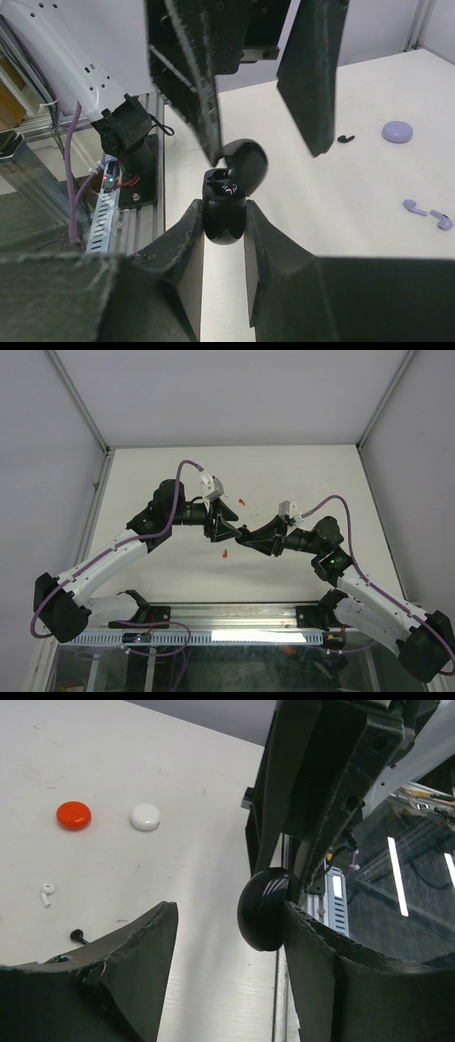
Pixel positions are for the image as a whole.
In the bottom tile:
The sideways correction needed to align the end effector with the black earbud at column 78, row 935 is 0.195 metres to the left.
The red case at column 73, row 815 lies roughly 0.382 metres from the fingertips.
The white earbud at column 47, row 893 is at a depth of 0.379 metres.
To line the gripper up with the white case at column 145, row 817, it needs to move 0.141 metres to the left.
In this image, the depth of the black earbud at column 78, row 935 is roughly 0.360 metres.
